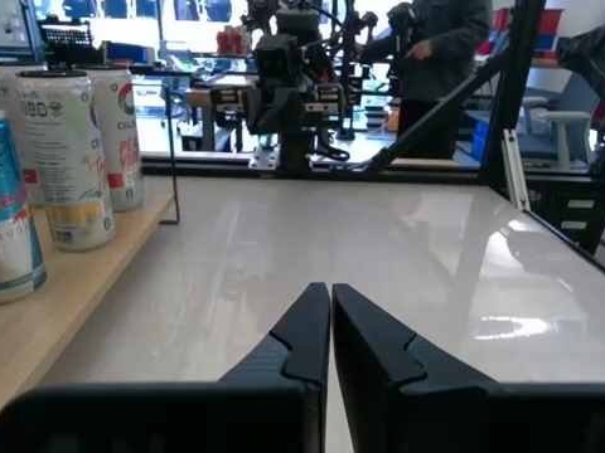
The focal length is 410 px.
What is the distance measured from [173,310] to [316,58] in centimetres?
41.7

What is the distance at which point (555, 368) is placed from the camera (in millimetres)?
348

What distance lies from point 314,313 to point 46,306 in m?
0.294

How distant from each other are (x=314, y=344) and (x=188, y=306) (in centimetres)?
34.9

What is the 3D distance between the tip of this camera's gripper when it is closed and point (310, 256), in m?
0.394

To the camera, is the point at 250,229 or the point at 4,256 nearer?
the point at 4,256

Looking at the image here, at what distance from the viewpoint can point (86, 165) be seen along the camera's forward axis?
34.7 centimetres

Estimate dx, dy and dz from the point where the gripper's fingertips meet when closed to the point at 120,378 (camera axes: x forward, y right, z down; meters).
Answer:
(0.196, -0.147, 0.096)

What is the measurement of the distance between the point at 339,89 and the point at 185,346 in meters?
0.448

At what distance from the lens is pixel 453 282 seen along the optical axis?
467 millimetres

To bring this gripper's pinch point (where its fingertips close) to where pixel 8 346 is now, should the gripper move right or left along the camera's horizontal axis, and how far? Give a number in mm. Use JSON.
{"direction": "left", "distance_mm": 200}

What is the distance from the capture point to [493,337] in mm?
381

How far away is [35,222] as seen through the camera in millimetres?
405

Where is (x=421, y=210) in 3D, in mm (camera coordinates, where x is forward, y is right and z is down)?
(670, 193, -25)

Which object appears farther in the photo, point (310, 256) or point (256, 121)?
point (256, 121)

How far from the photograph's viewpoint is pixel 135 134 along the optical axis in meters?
0.446

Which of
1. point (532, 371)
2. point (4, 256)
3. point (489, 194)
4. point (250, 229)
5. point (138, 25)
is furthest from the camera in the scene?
point (138, 25)

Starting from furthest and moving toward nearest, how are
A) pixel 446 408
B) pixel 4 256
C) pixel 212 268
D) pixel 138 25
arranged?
pixel 138 25 → pixel 212 268 → pixel 4 256 → pixel 446 408

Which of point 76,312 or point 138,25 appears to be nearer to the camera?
point 76,312

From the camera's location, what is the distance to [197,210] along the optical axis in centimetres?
61.6

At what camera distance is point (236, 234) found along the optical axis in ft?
1.800

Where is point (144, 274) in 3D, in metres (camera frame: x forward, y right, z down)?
(0.441, -0.174, 0.053)

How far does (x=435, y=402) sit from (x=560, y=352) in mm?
398

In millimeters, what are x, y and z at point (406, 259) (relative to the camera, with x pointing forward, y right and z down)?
(508, 128, 41)

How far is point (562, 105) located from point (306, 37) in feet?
11.340

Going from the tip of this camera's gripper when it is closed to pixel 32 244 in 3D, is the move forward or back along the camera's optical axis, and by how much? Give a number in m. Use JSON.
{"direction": "forward", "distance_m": 0.193}

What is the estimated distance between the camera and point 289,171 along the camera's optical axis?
0.761m
